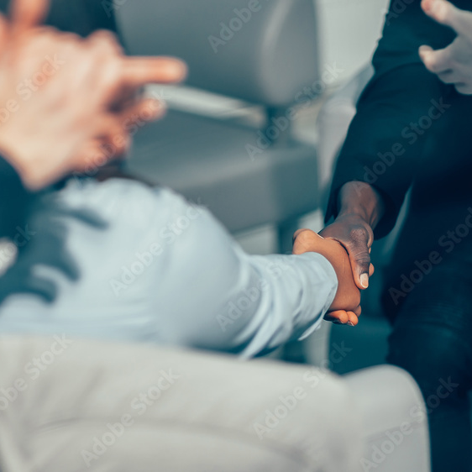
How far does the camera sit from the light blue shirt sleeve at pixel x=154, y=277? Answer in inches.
From the lens, the light blue shirt sleeve at pixel x=154, y=277 is about 50.5 in away.
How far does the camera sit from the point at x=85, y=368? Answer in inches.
From the lens, the point at x=85, y=368 is about 51.1 in away.
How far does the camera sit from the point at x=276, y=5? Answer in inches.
From the lens, the point at x=276, y=5 is about 105.9 in away.
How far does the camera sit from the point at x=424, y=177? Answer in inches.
From the lens, the point at x=424, y=177 is about 83.9 in away.
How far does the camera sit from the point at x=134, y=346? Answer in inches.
From the lens, the point at x=134, y=346 is about 50.8 in away.
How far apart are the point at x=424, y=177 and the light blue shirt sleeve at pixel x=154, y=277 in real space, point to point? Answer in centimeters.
Between the point at x=424, y=177 and the light blue shirt sleeve at pixel x=154, y=277, the distance is 95.7 cm.
